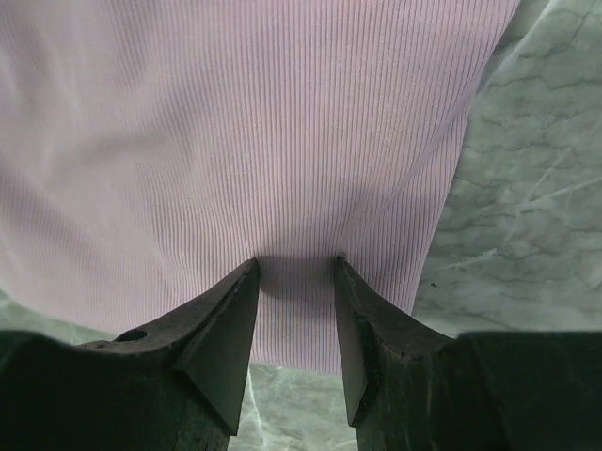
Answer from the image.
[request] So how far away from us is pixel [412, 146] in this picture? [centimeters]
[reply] Close to 12.9 centimeters.
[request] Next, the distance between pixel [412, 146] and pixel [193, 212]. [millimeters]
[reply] approx 92 millimeters
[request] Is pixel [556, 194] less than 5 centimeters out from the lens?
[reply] no
